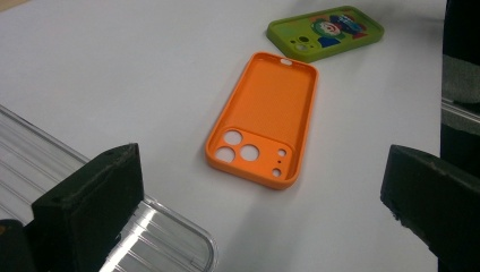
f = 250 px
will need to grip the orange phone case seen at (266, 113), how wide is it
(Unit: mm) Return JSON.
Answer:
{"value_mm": 76}
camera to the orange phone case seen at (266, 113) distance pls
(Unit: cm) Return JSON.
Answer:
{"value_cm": 23.1}
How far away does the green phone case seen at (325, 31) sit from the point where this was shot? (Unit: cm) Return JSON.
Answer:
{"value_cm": 31.1}
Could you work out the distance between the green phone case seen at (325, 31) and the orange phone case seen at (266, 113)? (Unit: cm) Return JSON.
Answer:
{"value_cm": 16.1}
